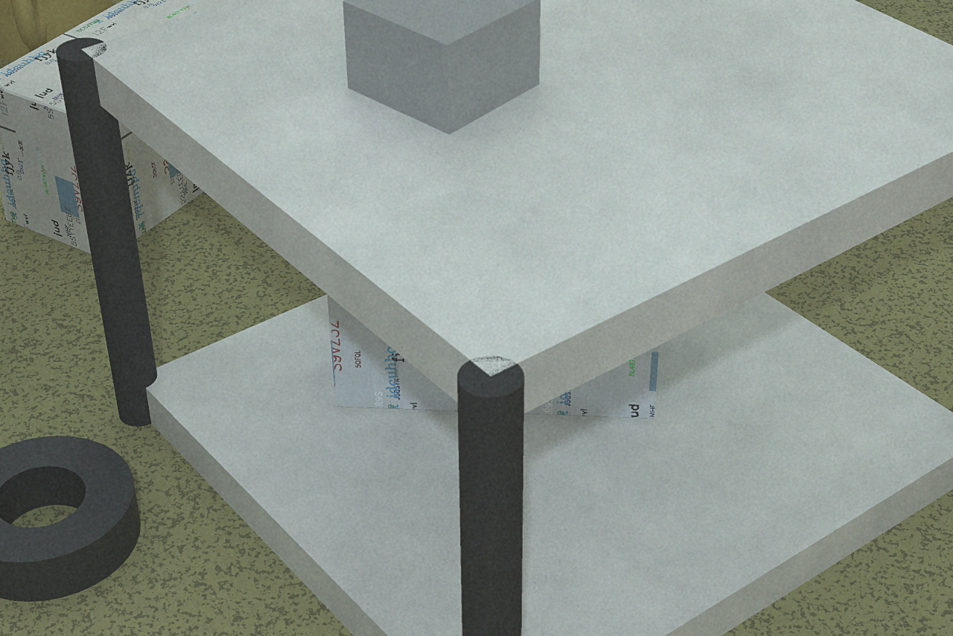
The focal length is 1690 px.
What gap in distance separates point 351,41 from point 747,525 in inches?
8.43

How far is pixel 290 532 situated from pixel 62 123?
23.3 cm

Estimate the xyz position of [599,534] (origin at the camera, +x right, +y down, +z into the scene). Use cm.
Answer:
(4.3, 7.5, 58.4)

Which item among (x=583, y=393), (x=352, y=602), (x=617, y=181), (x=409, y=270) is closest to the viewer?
(x=409, y=270)

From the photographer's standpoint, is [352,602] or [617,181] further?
[352,602]

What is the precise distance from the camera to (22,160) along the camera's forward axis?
2.452 feet

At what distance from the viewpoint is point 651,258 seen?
1.541 feet

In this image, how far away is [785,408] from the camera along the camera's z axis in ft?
2.094

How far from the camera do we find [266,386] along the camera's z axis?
0.651m

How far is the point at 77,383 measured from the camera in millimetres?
683

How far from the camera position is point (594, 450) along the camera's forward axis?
0.620 m

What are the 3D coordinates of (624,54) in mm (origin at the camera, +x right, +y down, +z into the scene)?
(49, -88, 566)

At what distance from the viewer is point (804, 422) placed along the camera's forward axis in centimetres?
63.1

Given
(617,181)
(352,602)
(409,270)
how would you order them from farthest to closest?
1. (352,602)
2. (617,181)
3. (409,270)

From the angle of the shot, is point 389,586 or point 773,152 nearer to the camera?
point 773,152

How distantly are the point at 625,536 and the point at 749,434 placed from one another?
7.3 centimetres

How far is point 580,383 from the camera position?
453mm

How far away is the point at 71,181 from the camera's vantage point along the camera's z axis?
0.736 m

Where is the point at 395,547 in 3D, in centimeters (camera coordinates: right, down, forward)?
(-2.8, 7.9, 58.0)

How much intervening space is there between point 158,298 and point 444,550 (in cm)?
21.5

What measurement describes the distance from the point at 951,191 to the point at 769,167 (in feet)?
0.204

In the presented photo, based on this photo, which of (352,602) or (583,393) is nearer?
(352,602)

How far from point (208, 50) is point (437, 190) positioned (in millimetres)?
119
